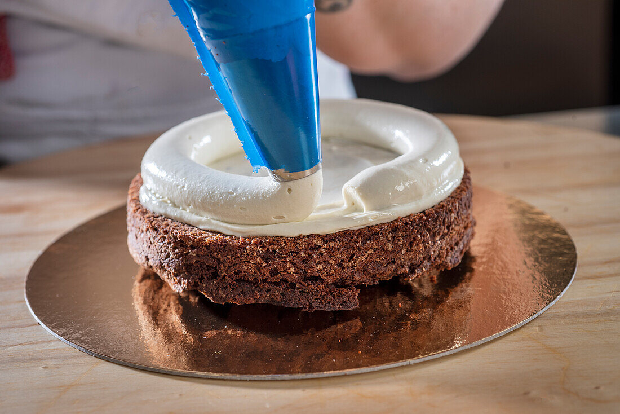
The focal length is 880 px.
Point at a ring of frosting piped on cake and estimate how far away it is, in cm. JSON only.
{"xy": [308, 218], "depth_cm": 38.2}
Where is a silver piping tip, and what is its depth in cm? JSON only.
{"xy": [292, 175], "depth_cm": 36.5}
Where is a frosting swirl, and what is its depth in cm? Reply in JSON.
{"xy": [299, 206], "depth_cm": 37.4}
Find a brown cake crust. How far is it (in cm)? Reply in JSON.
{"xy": [298, 254], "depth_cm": 38.0}
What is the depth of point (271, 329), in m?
0.376
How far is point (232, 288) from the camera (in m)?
0.390
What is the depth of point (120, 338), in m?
0.375
